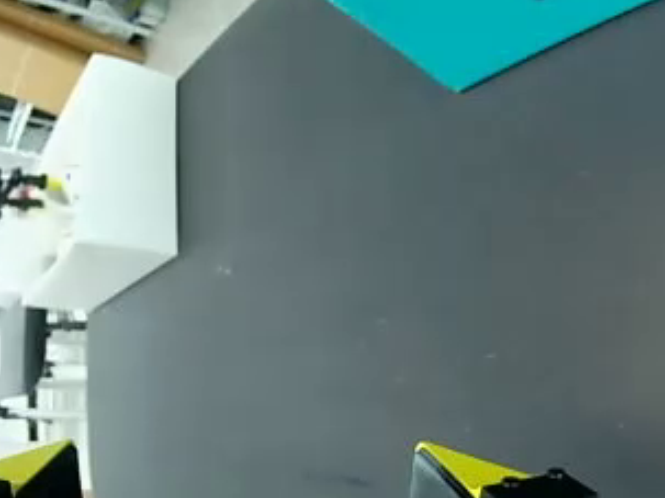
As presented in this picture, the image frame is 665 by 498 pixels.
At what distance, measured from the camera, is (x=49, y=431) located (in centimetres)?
337.0

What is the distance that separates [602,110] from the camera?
249 millimetres

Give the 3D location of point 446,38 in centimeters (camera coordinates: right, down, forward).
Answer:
(7.7, -13.4, 27.0)

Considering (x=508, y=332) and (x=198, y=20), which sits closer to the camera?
(x=508, y=332)

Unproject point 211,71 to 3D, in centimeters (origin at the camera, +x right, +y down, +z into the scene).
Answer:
(-16.0, -25.3, 60.4)

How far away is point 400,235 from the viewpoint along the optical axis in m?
0.347

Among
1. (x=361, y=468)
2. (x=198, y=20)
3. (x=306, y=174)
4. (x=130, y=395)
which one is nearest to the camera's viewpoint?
(x=361, y=468)

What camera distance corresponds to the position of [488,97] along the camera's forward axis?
12.20 inches

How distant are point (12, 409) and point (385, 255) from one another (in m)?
3.480

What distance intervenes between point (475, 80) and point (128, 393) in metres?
0.626

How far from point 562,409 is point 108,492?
735 mm

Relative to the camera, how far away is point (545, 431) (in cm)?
24.4

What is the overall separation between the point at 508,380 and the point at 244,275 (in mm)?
292

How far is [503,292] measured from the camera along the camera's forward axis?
0.283 metres

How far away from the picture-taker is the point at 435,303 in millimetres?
316

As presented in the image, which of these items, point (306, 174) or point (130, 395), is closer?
point (306, 174)

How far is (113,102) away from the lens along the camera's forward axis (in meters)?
0.575

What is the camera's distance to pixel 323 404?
1.210 feet

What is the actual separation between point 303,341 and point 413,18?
0.894 ft

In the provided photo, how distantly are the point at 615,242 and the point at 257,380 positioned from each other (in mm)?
334

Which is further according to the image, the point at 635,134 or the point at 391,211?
the point at 391,211

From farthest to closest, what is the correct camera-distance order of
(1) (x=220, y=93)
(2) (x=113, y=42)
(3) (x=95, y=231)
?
(2) (x=113, y=42), (1) (x=220, y=93), (3) (x=95, y=231)

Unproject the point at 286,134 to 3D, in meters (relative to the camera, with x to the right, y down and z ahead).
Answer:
(-0.044, -0.116, 0.462)
